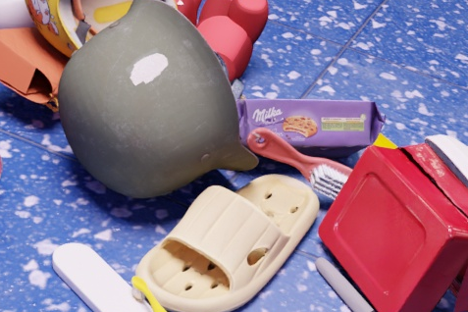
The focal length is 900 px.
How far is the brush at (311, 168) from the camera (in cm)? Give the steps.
Edge pixels: (246, 136), (344, 184)
Real size across the line of sight: about 12.1 cm
Size in pixels = sqrt((344 - 246)^2 + (184 - 136)^2) = 109 px
Depth = focal length * real size / size in pixels = 900 * 12.1 / 109 = 99.9 cm
